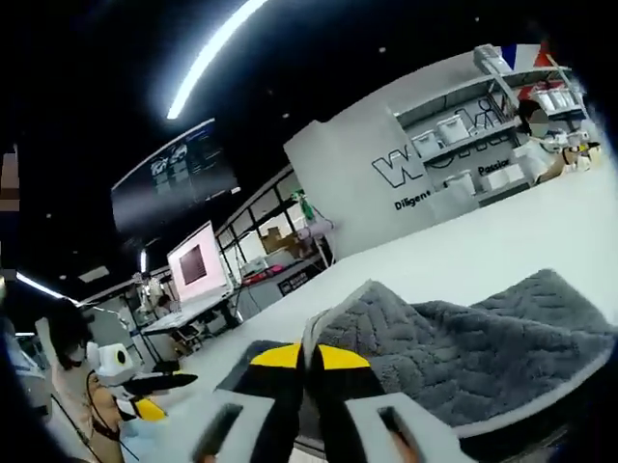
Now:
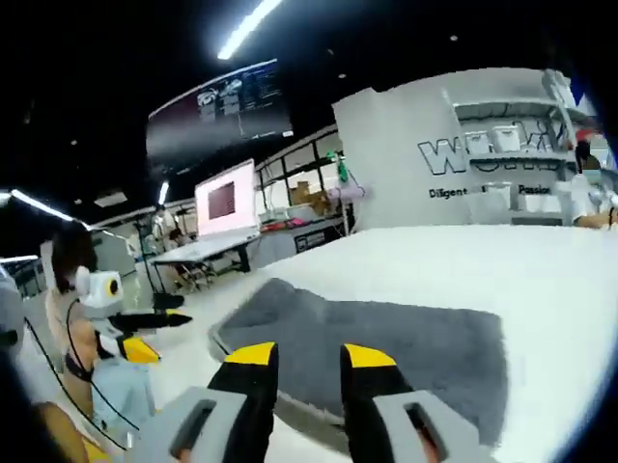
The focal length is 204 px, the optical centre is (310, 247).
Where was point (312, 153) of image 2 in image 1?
[275, 198]
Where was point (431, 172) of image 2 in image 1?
[391, 185]
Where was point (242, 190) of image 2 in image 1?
[208, 252]
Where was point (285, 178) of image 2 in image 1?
[256, 228]
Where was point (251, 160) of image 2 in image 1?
[209, 222]
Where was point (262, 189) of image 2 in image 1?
[237, 243]
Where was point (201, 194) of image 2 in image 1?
[173, 261]
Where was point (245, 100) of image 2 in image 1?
[192, 165]
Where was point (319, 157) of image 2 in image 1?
[282, 200]
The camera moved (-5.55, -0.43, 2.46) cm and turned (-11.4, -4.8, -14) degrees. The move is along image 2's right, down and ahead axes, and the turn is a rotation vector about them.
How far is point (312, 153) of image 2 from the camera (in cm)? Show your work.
In image 1: (275, 198)
Lens distortion: too large to triangulate
Estimated depth: about 397.1 cm
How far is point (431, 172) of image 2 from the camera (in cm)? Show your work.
In image 1: (391, 185)
Lens distortion: too large to triangulate
Estimated depth: about 214.4 cm
